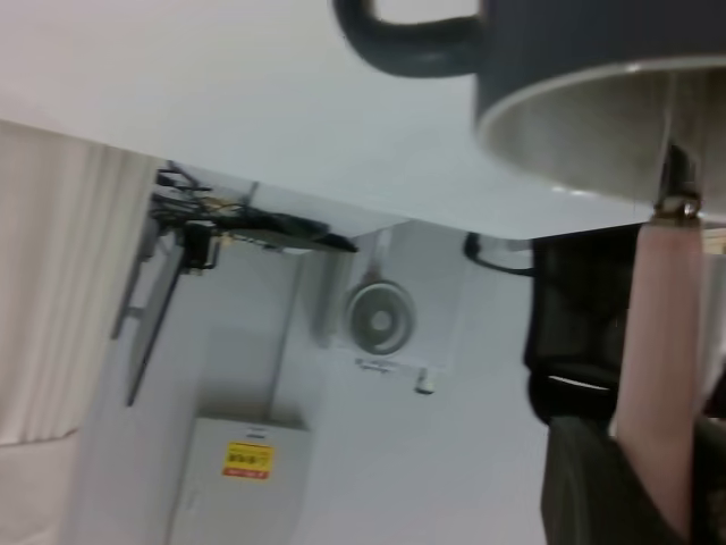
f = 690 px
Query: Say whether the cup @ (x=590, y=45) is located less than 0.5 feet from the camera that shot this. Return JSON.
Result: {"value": true}
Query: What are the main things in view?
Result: dark mug, pink-handled utensil, white surface, pale curtain, white box with a sticker
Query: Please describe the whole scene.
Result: A dark mug with a pale inside is close to the camera, next to a white surface, and a utensil with a pink handle reaches toward its opening. The view is tilted and a little blurry. Behind are pale walls, a light curtain, some dark equipment with cables, and a white box with a yellow and red sticker.
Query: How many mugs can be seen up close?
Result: There is one mug up close.
